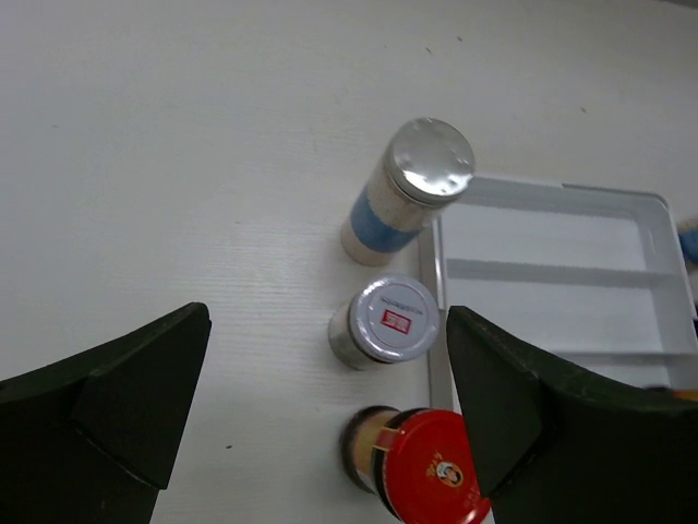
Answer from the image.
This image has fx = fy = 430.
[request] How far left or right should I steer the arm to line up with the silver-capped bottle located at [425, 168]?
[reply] 2.3 inches right.
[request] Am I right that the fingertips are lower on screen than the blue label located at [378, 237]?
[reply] Yes.
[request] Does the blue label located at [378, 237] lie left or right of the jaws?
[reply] Right.
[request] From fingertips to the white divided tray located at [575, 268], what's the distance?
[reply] 14.5 inches.
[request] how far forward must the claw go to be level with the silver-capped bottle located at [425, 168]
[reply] 5.3 inches.
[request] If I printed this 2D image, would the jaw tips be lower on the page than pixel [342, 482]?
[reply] No.
